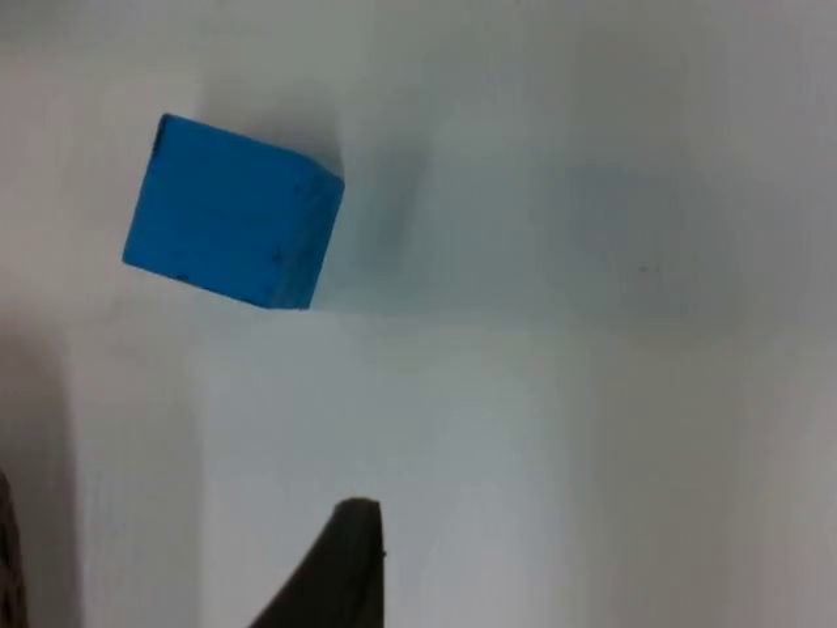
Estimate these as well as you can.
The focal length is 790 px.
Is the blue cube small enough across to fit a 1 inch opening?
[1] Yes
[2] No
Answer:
[2] No
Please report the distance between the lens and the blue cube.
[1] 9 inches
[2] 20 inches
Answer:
[1] 9 inches
